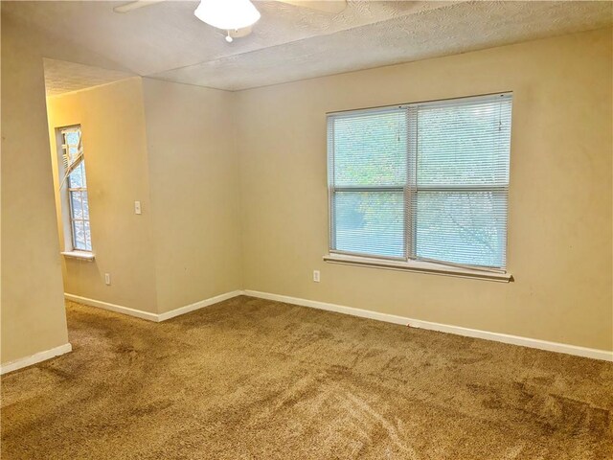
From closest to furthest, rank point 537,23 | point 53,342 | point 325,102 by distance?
point 537,23, point 53,342, point 325,102

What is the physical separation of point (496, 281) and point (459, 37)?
1845mm

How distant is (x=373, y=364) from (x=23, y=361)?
2565 millimetres

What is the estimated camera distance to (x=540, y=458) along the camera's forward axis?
6.54ft

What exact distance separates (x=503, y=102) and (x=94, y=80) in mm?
3514

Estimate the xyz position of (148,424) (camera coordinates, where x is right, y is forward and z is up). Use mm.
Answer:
(-876, 2334, -1078)

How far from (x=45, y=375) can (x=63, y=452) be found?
1.07 metres

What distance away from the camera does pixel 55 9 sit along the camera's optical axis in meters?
2.71

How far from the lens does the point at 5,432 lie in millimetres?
2277

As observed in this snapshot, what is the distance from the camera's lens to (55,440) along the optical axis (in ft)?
7.23

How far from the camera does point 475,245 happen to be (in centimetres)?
341

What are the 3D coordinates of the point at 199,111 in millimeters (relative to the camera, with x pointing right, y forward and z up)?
(-1099, 4320, 1217)

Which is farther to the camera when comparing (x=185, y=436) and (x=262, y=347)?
(x=262, y=347)

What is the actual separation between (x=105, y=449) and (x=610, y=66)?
3816 millimetres

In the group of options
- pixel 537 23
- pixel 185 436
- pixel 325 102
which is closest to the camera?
pixel 185 436

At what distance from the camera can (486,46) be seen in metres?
3.13

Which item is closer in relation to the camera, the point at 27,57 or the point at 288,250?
the point at 27,57

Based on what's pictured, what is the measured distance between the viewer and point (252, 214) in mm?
4730

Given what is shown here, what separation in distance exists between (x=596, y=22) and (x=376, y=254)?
2.32m

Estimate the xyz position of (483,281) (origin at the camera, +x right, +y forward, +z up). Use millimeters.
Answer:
(1431, 3398, -415)

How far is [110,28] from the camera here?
2.96m

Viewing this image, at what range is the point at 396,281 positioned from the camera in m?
3.83

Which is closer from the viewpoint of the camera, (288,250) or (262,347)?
(262,347)
